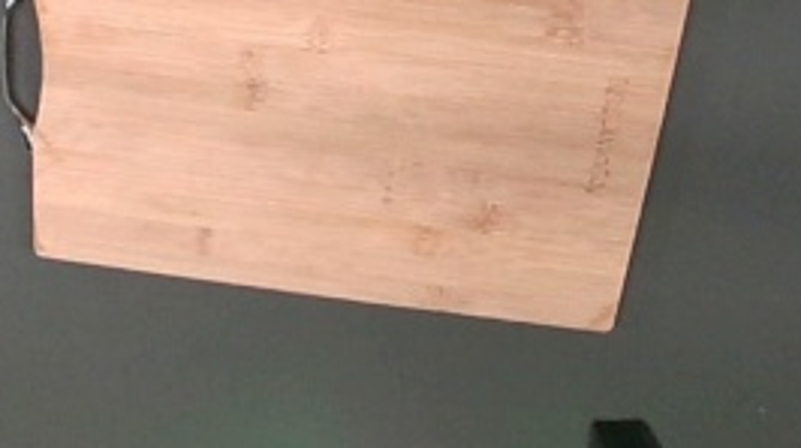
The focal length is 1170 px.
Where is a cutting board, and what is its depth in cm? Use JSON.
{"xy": [347, 121], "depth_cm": 61.8}
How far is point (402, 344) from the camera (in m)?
0.68
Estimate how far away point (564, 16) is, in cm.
58.5
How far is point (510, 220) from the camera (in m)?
0.63
